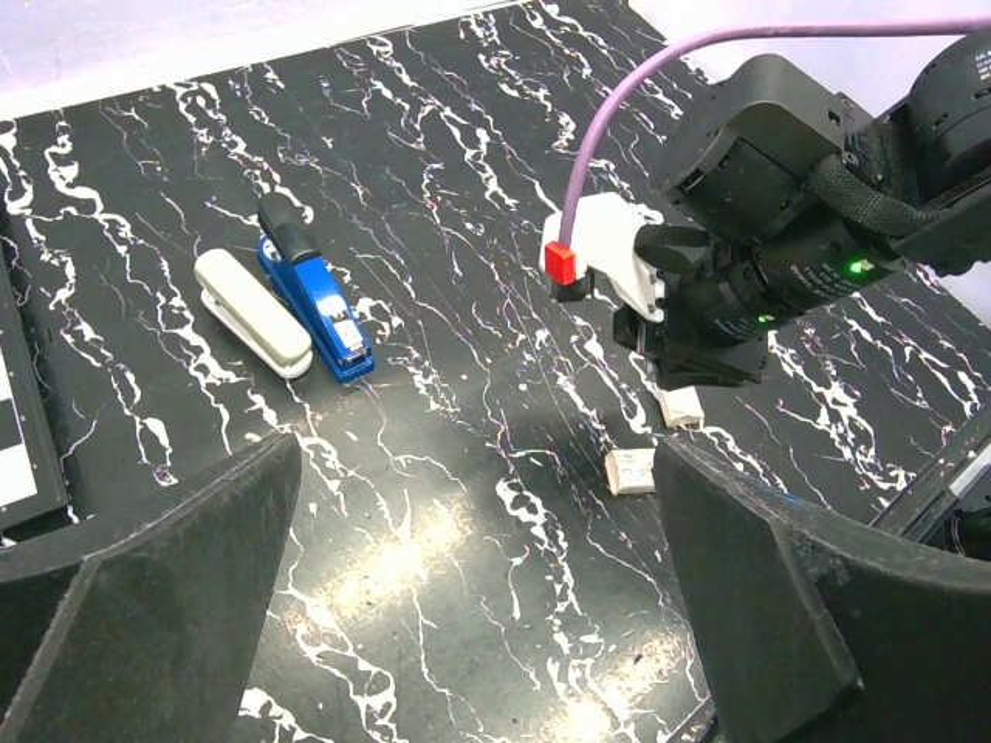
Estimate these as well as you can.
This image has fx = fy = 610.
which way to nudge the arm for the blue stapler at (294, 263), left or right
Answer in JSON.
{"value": "left"}

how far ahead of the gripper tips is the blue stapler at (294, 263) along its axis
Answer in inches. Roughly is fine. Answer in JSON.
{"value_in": 11}

